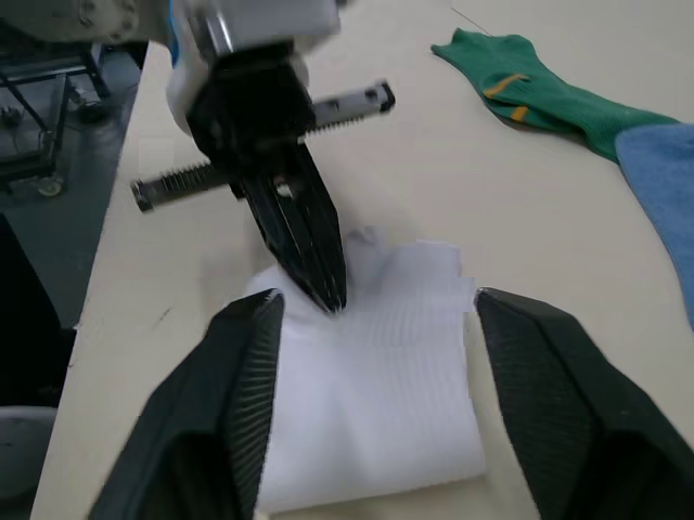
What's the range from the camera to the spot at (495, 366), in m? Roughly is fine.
0.09
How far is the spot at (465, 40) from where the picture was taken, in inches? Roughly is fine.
17
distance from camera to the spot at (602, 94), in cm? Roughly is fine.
35
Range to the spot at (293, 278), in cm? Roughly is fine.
19
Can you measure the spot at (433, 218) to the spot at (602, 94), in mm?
220
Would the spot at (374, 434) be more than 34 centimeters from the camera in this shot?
No.
